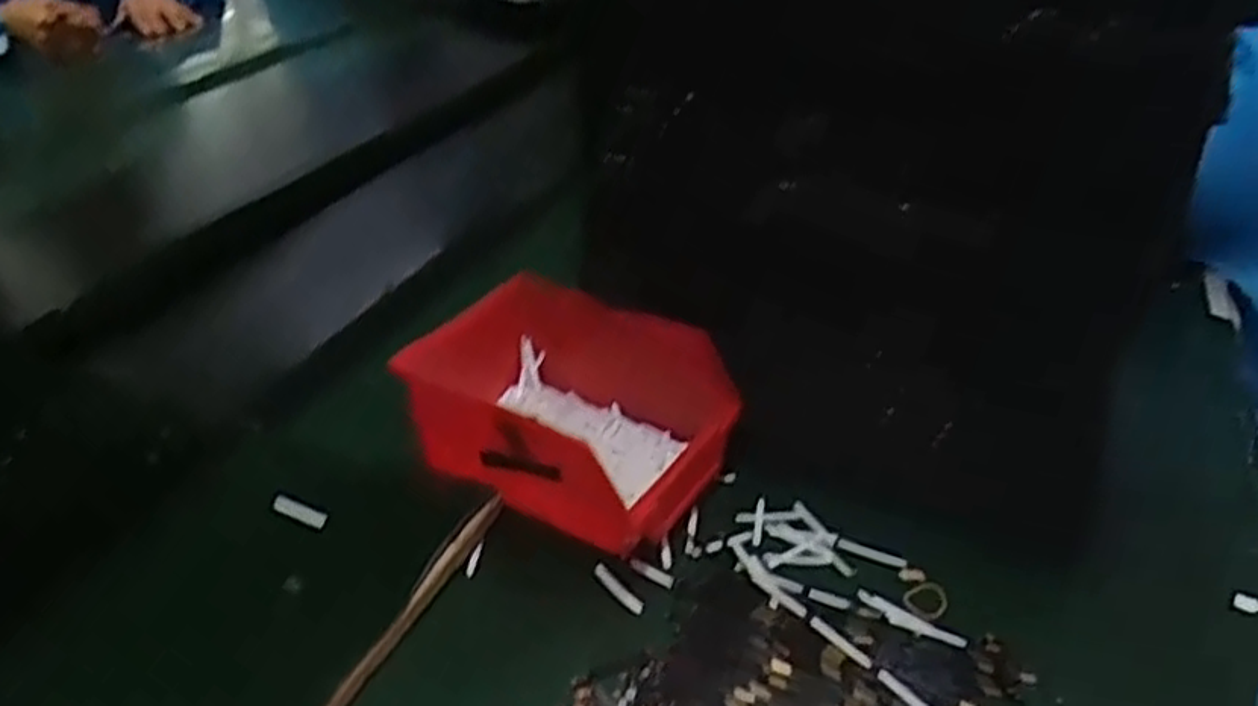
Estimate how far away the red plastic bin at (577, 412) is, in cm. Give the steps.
Endpoints: (401, 349), (703, 492)
Real size ≈ 16.8 cm
Size in pixels = √((703 - 401)² + (492 - 349)²) = 334 px
Focal length ≈ 980 px
Distance = focal length · real size / size in pixels = 980 · 16.8 / 334 = 49.3 cm
